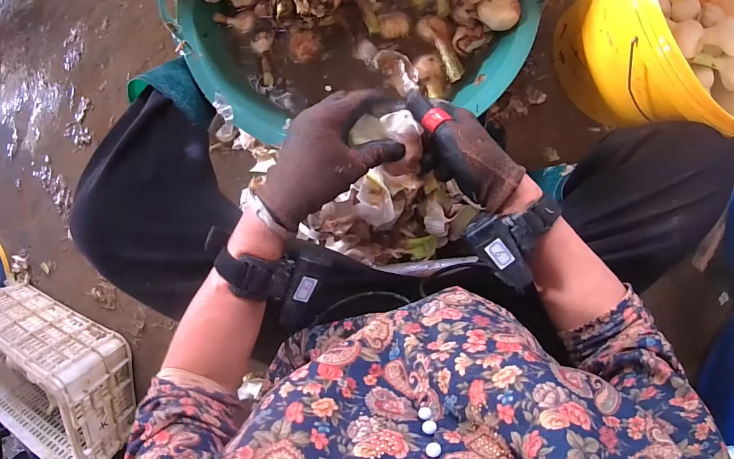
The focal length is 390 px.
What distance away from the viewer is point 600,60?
435 mm

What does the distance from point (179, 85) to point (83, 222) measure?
9.82 inches

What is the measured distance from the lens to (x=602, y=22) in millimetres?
388

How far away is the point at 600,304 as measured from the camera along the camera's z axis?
0.294 m

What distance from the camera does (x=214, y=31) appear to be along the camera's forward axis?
20.88 inches

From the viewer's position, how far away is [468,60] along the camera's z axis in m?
0.528

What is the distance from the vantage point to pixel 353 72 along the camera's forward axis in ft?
1.802

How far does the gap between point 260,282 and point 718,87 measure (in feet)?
2.217

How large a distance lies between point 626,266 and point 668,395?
0.166 metres

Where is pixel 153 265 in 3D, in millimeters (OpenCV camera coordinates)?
(-207, 37, 335)

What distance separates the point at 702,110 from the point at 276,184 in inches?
17.81

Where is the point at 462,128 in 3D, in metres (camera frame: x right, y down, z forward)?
(0.082, -0.086, 0.317)

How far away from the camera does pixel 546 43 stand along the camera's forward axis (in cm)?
59.0

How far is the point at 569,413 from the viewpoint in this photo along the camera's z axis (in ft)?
0.527

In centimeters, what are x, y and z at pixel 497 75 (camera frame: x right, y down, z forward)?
(18.0, -21.2, 48.5)

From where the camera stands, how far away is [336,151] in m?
0.306

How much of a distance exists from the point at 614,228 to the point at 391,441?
0.297 m

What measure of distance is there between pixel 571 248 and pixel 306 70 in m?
0.452
